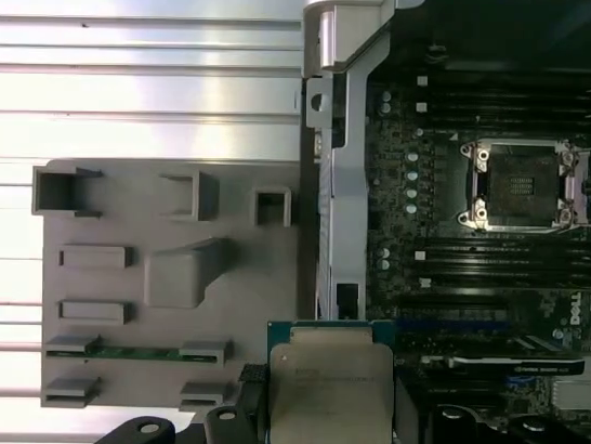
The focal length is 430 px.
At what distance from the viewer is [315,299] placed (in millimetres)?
352

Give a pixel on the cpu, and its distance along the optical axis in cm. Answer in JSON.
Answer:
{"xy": [329, 393], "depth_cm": 14.3}

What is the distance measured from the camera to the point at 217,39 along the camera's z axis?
361mm

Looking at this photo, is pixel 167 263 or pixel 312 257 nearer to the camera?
pixel 167 263

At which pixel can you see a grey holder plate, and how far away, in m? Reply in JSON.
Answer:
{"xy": [167, 277], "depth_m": 0.223}

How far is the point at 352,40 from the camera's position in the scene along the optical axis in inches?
7.72

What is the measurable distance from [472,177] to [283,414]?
0.265 metres

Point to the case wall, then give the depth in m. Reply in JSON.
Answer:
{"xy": [333, 169], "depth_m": 0.209}

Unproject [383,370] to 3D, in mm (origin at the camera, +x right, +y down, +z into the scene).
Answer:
(30, 50, 143)

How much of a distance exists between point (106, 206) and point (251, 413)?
0.959 ft

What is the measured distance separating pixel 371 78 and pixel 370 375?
0.265m

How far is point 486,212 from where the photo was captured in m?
0.342

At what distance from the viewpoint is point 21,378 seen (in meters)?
0.375

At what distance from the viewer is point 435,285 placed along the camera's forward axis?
1.136 ft

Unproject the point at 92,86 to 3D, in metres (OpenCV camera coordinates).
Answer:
(-0.172, -0.116, 0.364)

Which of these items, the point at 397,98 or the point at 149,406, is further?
the point at 149,406

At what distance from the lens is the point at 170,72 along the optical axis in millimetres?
363

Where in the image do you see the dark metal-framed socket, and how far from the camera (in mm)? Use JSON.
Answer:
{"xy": [519, 183], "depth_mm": 341}

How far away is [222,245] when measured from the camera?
1.178ft

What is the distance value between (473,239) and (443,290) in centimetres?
4.8
